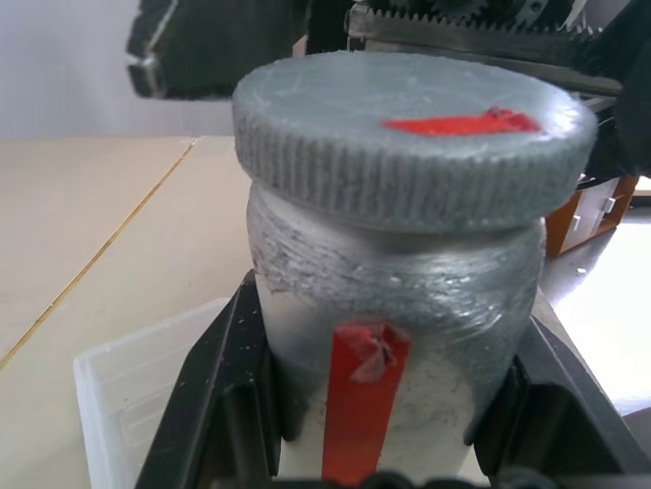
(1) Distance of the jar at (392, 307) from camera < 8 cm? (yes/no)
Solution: Yes
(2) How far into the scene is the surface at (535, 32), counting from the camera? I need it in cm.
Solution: ~8.2 cm
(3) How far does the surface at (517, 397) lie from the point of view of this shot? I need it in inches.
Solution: ~2.4 in
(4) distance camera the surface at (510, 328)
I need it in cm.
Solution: ~5.8 cm
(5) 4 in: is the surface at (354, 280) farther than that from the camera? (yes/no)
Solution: No
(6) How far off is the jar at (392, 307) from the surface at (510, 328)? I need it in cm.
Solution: ~1.9 cm
